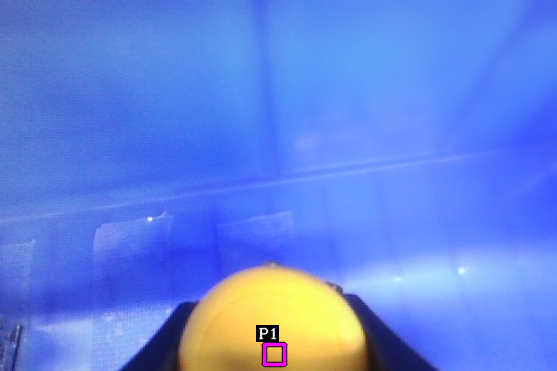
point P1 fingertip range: 1.2 in
